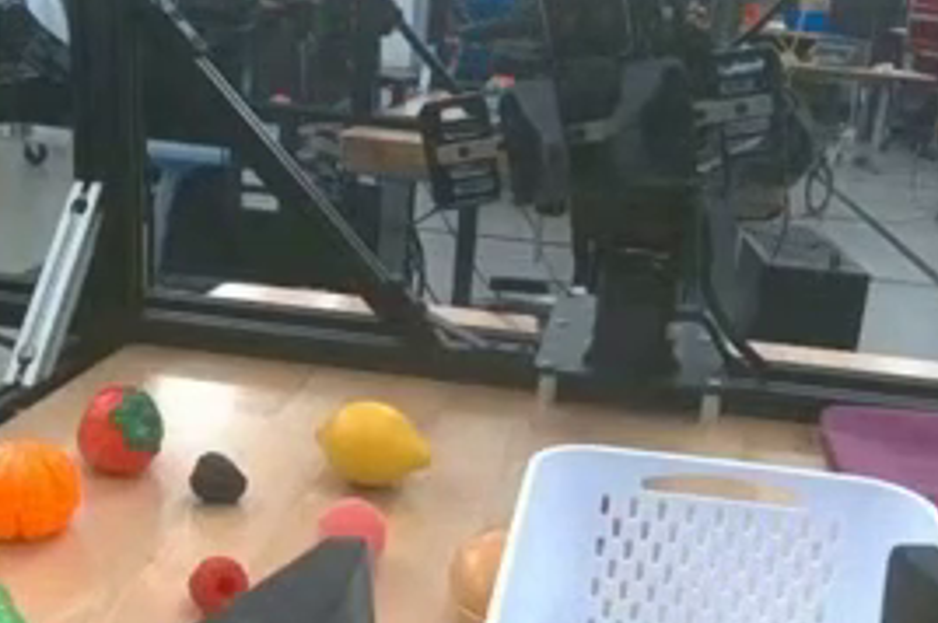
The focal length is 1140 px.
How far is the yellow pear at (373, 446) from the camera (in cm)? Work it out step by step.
True size ≈ 4.8 cm
Endpoints: (337, 411), (402, 475)
Apparent size = sqrt((402 - 337)^2 + (475 - 411)^2) = 91 px
Depth = focal length * true size / apparent size = 1140 * 4.8 / 91 = 60.1 cm
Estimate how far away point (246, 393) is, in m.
0.735
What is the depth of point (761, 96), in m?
0.573
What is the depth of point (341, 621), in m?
0.094
